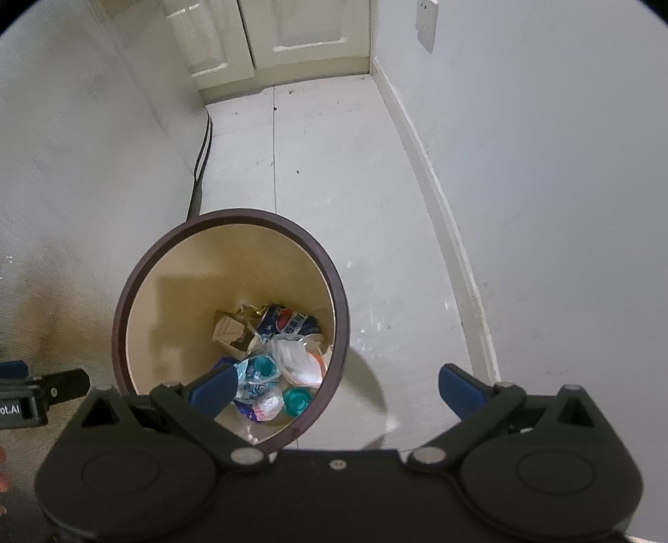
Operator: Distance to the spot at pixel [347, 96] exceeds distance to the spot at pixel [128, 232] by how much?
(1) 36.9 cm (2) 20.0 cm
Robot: 1
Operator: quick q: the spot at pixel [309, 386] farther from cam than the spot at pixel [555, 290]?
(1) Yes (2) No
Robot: 1
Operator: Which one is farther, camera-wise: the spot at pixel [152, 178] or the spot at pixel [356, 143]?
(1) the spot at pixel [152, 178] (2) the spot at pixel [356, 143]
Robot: 2
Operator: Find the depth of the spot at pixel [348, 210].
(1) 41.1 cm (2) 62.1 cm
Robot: 2
